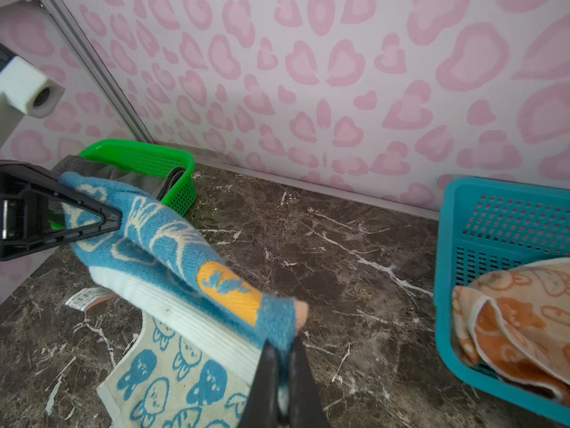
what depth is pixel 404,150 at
That's 0.422 m.
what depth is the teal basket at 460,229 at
That's 0.402 m.
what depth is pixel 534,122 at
That's 0.316 m.
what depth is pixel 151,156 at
That's 0.592 m.
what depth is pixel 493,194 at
That's 0.353 m.
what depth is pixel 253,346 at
That's 0.102 m.
